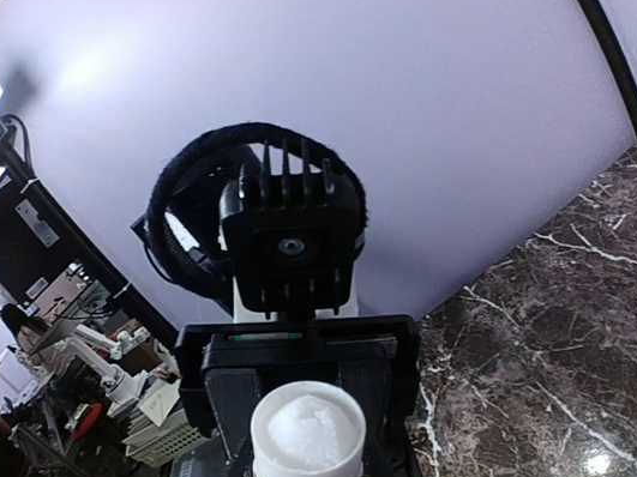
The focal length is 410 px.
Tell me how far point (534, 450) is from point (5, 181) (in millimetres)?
980

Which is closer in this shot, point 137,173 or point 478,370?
point 478,370

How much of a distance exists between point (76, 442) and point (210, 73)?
350.8cm

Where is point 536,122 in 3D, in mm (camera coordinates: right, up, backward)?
(393, 208, -651)

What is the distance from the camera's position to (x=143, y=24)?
21.26 inches

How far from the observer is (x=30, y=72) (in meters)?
0.535

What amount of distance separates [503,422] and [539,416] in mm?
47

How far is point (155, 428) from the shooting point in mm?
741

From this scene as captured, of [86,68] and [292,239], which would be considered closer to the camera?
[292,239]

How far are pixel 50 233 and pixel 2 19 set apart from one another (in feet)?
1.424

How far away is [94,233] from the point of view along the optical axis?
2.091 feet

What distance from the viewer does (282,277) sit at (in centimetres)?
12.3

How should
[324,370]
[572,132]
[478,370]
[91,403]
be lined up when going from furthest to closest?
1. [91,403]
2. [572,132]
3. [478,370]
4. [324,370]

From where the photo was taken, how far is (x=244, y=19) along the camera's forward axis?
557 millimetres

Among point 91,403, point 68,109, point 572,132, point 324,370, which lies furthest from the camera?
point 91,403

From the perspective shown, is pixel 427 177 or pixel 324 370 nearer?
pixel 324 370

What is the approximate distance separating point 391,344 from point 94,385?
325.9 cm

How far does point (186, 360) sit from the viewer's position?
0.516 feet

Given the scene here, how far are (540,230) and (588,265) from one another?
0.147m

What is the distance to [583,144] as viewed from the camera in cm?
67.0

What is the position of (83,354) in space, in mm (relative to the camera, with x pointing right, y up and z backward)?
(-733, -361, -1106)

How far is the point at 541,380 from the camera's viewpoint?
43.9 centimetres

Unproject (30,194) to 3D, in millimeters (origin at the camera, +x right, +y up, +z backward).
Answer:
(-492, 77, -583)
